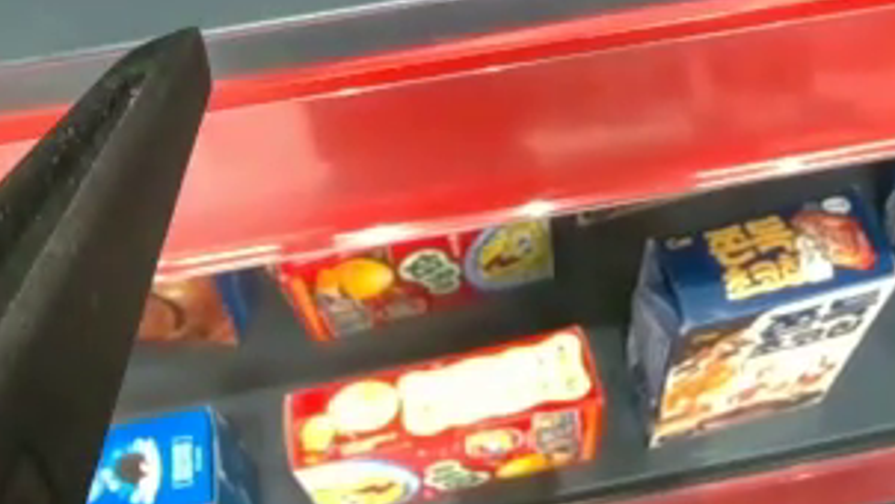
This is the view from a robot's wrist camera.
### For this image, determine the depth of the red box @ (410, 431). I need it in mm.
454 millimeters.

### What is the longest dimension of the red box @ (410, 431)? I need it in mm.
149 millimeters.

